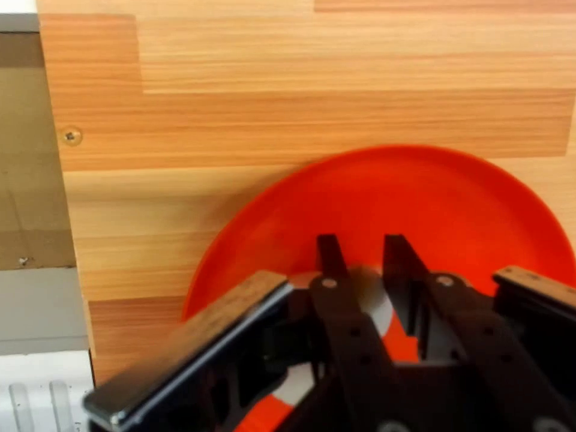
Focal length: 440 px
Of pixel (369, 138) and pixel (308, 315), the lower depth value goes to pixel (308, 315).
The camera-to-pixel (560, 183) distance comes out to 7.7 in.
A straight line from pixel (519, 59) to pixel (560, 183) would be 2.3 in long.
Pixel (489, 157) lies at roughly 7.6 in from the camera.
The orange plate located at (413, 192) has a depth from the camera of 7.5 in.
